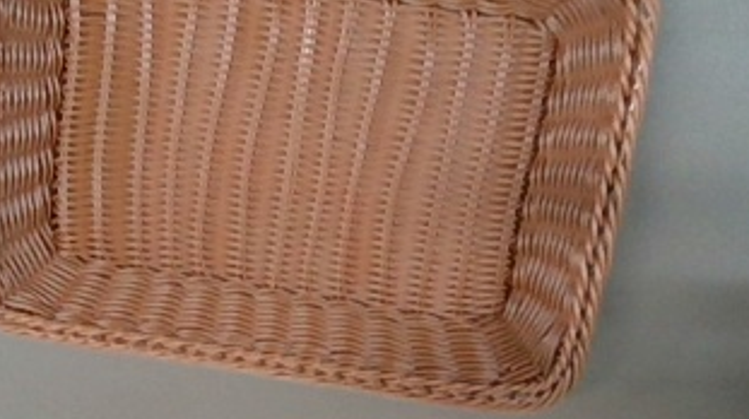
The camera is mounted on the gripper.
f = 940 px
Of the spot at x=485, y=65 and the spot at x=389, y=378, the spot at x=485, y=65 is lower.
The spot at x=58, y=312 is 1.7 inches above the tabletop.
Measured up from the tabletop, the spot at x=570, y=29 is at 0.7 inches.
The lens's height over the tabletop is 21.4 inches.
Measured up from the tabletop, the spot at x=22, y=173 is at 0.9 inches.
